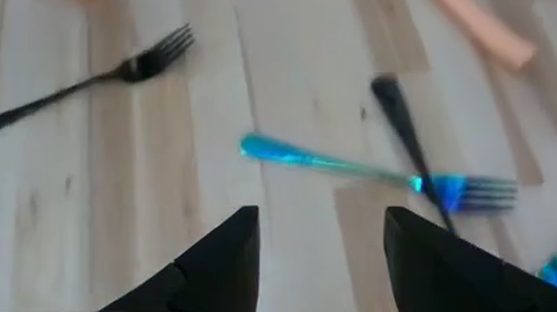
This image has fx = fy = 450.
Q1. Could you estimate how far point <170, 294> is from the camera (metres)? Answer in JSON.
A1. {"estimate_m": 0.065}

Q2. How far away does the blue fork @ <374, 174> sit from the point where this was shot (metres)? Answer in JSON.
A2. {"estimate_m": 0.296}

Q3. Estimate depth: the black fork @ <61, 96>. Use metres. Answer in JSON.
A3. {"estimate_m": 0.347}

Q4. Less than 0.79 m from the camera: is that where point <127, 158> is? Answer in JSON.
A4. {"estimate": true}

Q5. Tell me the distance from the camera to point <492, 81>. Use metres. Answer in JSON.
A5. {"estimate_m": 0.311}

